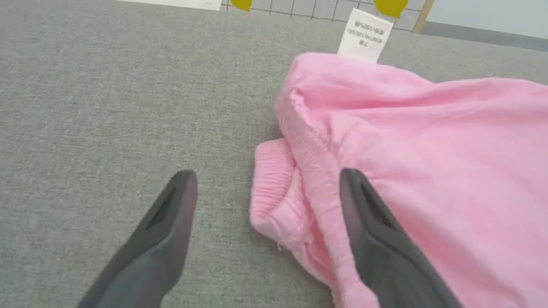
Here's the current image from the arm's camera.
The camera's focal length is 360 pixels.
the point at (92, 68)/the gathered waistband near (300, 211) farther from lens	The point at (92, 68).
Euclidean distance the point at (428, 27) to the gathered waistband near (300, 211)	97.4 cm.
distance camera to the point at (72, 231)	15.5 cm.
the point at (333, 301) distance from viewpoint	15.3 cm.
